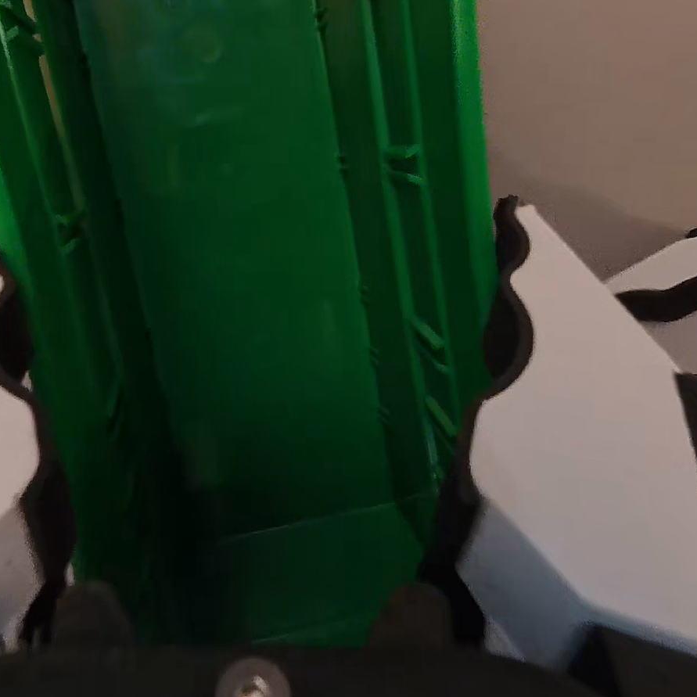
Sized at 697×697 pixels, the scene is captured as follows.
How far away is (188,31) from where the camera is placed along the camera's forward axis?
17.5cm

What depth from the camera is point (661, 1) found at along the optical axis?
0.301m

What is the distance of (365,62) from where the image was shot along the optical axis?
155mm

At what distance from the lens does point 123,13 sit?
0.555 feet

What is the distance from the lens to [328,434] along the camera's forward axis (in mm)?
226

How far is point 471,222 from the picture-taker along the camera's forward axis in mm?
128

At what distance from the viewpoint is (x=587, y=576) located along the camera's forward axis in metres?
0.069

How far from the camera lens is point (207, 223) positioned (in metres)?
0.194

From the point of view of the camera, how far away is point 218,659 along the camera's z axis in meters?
0.055
